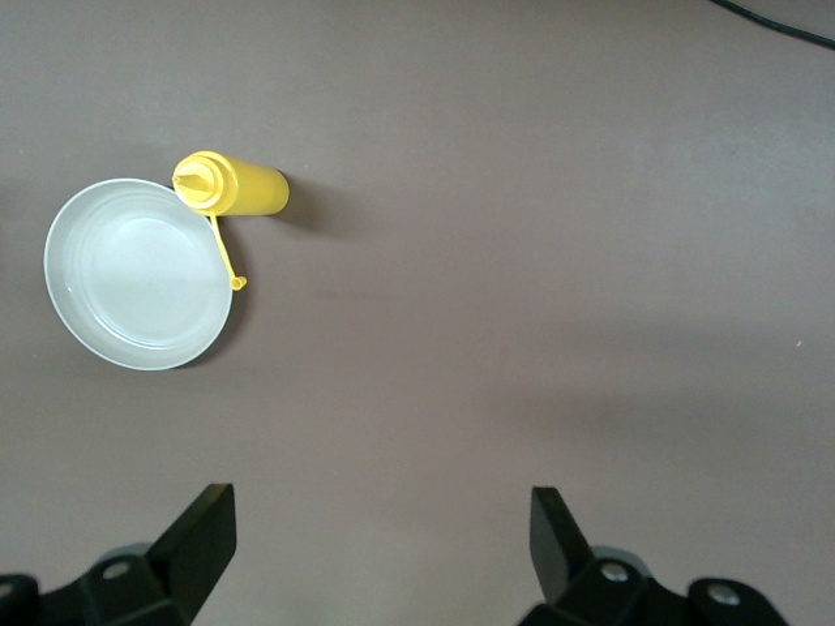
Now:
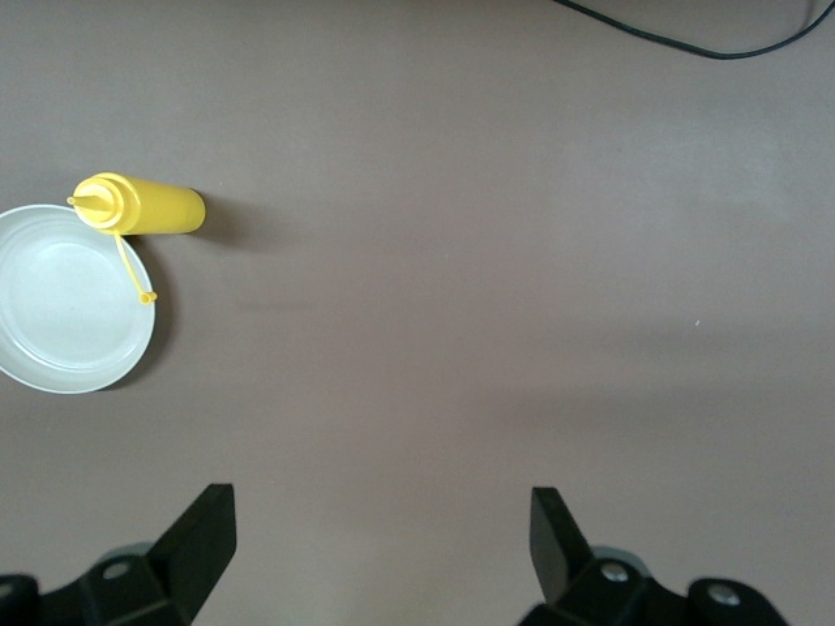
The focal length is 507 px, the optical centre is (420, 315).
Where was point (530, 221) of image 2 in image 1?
[627, 223]
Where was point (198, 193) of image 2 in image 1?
[283, 175]
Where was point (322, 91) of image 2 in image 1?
[419, 75]
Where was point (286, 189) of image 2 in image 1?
[373, 176]
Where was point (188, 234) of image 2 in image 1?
[269, 216]
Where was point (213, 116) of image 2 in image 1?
[303, 96]
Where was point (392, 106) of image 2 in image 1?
[490, 93]
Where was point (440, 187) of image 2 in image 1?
[534, 182]
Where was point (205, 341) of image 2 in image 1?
[278, 326]
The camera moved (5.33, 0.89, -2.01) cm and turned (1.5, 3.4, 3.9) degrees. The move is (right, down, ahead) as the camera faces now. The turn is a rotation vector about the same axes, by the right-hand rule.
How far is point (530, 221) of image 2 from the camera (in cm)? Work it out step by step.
In image 1: (627, 223)
Lens distortion: small
Without the rotation = (627, 223) rotated by (-1.5, -3.4, -3.9) degrees = (586, 226)
Parallax in x = 586 − 530 = 56 px
Pixels from centre = 586 − 420 = 166 px
Depth = (focal length × move right − pixels from centre × move ahead) / parallax = (507 × 5.33 − 166 × (-2.01)) / 56 = (2702.31 − (-333.66)) / 56 = 3035.97 / 56 = 54.2 cm
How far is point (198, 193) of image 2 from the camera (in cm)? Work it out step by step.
In image 1: (283, 175)
Lens distortion: small
Without the rotation = (283, 175) rotated by (-1.5, -3.4, -3.9) degrees = (242, 197)
Parallax in x = 242 − 198 = 44 px
Pixels from centre = 242 − 420 = -178 px
Depth = (focal length × move right − pixels from centre × move ahead) / parallax = (507 × 5.33 − (-178) × (-2.01)) / 44 = (2702.31 − 357.78) / 44 = 2344.53 / 44 = 53.3 cm
